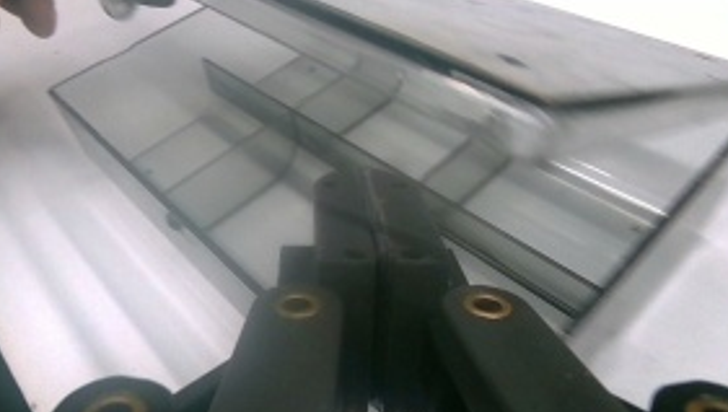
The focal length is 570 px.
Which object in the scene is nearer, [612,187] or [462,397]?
[462,397]

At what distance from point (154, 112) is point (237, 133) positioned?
0.154 ft

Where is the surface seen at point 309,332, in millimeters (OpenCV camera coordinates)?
(-7, 15, 67)

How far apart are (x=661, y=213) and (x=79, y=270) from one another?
193 millimetres

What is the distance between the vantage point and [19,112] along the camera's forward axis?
26.1 cm

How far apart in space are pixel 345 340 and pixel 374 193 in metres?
0.031

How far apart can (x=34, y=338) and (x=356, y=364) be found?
141mm

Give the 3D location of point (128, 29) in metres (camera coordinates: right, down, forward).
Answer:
(-0.134, -0.100, 0.306)

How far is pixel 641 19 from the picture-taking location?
0.850ft

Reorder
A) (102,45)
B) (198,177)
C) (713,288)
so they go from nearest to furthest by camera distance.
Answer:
(713,288) → (198,177) → (102,45)

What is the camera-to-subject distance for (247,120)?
0.775ft

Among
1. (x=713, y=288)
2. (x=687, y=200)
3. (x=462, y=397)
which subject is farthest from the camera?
(x=687, y=200)

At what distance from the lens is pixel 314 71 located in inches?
10.11

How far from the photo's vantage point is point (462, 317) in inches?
2.76

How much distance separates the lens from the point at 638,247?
175 mm

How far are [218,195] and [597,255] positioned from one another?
12.9 centimetres

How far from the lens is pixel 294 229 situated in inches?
7.55

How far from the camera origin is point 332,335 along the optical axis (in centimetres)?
6.7

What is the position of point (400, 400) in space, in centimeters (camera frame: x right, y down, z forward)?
(0.5, 2.7, 7.9)

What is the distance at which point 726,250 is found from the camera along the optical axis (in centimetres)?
17.2

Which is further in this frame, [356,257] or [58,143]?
[58,143]

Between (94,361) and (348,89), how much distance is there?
0.482ft
